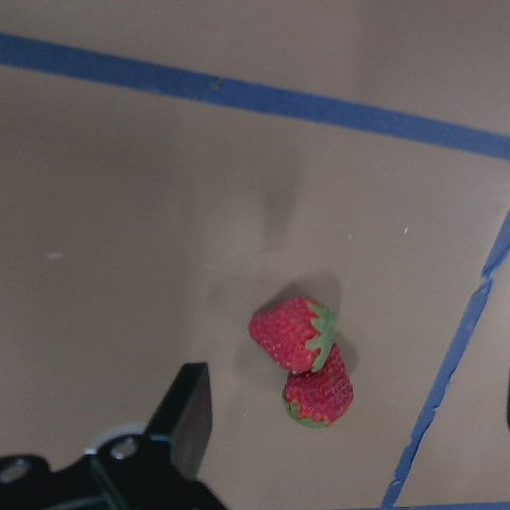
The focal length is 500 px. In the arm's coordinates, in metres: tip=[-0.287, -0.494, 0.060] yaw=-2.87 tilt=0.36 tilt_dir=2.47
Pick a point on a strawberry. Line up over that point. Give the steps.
Strawberry: pixel (293, 329)
Where the gripper would land: (317, 271)
Gap right in the picture ~ -0.015 m
Gap up in the picture ~ -0.011 m
Picture right, in the arm's axes = (cos(yaw), sin(yaw)) = (cos(-2.87), sin(-2.87)) = (-0.963, -0.268)
Picture up, in the arm's axes = (-sin(yaw), cos(yaw)) = (0.268, -0.963)
Move = gap right * picture right + gap up * picture up = -0.015 * (-0.963, -0.268) + (-0.011) * (0.268, -0.963) = (0.011, 0.015) m
Target = tip + move = (-0.287, -0.494) + (0.011, 0.015) = (-0.276, -0.479) m
Length of the move = sqrt(0.011**2 + 0.015**2) = 0.019 m
Lined up to begin with (within 0.02 m)? 0.019 < 0.02, so yes
